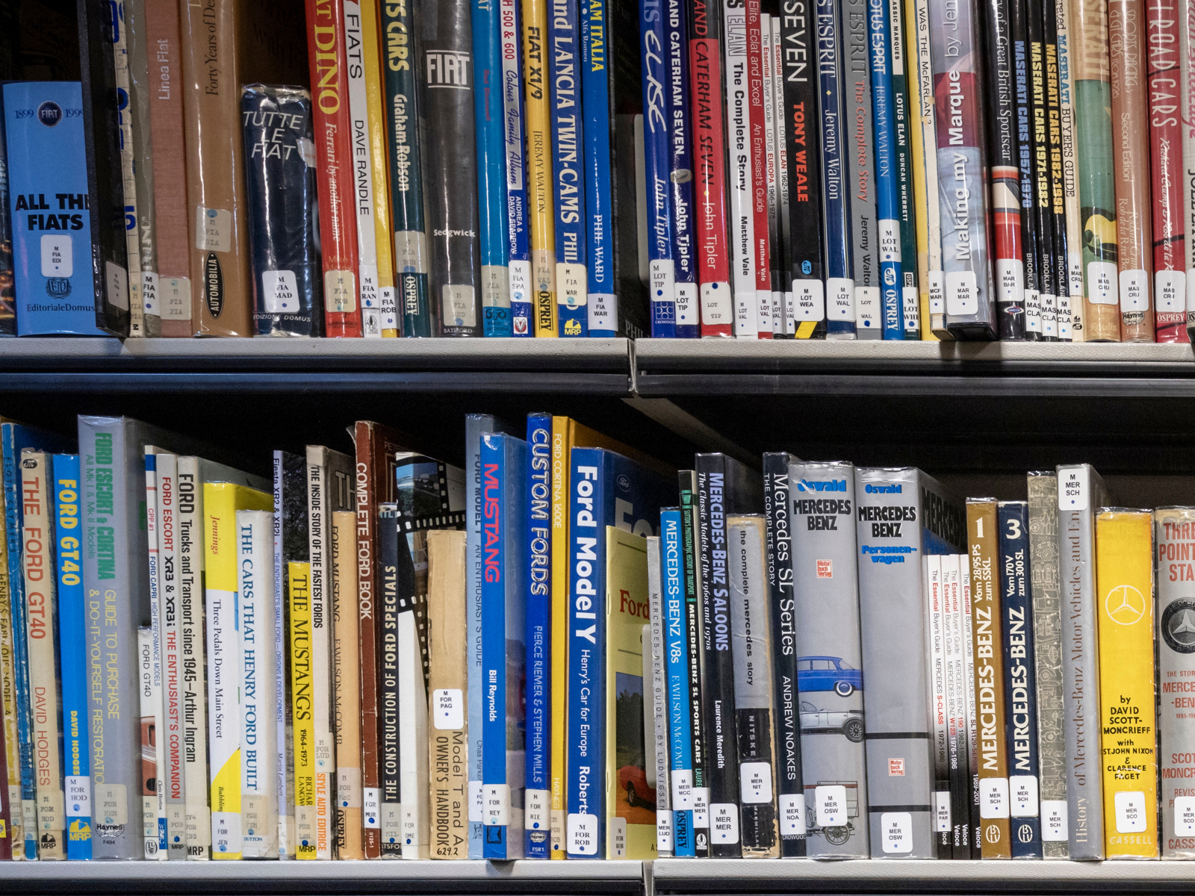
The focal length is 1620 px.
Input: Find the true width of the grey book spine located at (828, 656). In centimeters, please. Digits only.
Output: 4.0
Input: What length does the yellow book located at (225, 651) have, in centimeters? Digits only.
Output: 25.5
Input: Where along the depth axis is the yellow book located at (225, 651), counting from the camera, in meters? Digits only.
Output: 1.105
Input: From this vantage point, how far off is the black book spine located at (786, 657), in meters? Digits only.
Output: 1.062
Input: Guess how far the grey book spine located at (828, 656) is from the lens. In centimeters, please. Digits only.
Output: 106.0
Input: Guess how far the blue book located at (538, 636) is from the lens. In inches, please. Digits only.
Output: 42.6
